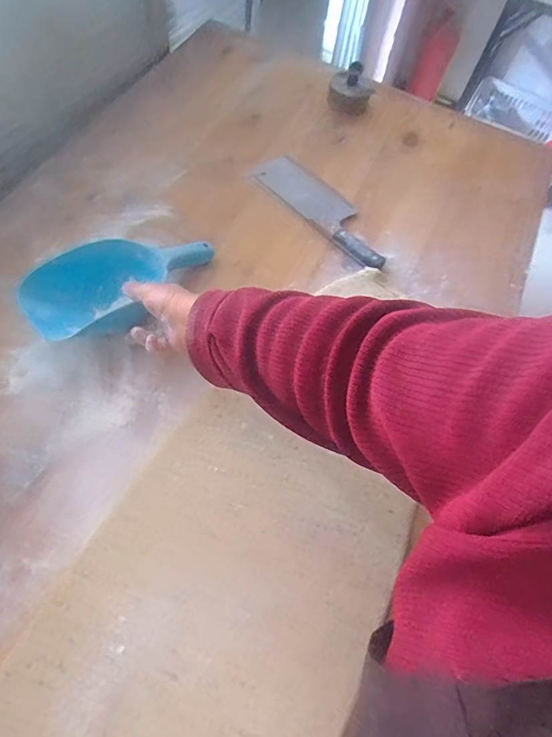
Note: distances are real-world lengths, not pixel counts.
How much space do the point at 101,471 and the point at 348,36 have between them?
2.08 metres

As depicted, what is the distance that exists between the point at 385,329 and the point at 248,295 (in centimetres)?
16.6

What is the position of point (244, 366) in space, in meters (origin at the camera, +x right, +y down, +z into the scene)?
(-0.029, -0.002, 0.415)

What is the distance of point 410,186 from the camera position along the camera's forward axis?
0.83 metres

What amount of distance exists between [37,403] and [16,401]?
2.6cm

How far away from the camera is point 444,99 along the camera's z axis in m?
2.21

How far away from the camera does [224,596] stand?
482mm

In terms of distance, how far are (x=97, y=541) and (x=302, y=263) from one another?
18.74 inches

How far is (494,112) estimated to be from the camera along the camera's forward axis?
2169mm

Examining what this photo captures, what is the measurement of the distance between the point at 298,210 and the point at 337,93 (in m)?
0.30

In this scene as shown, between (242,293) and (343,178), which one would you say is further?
(343,178)

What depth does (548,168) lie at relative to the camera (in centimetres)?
88.7

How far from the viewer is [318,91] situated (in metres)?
0.89

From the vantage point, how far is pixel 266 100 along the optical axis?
0.88m

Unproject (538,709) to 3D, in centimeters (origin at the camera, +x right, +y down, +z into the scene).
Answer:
(9.2, 12.0, 16.0)

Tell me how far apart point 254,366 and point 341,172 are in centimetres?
53.1

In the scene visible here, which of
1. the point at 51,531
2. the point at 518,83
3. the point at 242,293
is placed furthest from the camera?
the point at 518,83

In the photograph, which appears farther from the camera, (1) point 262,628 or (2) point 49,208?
(2) point 49,208

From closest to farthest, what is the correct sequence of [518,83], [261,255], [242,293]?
[242,293] → [261,255] → [518,83]

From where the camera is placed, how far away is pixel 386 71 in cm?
205.6

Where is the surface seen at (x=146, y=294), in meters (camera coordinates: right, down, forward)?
(-0.153, -0.088, 0.542)

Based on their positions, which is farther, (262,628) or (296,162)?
(296,162)

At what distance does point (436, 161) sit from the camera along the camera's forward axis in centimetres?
86.9
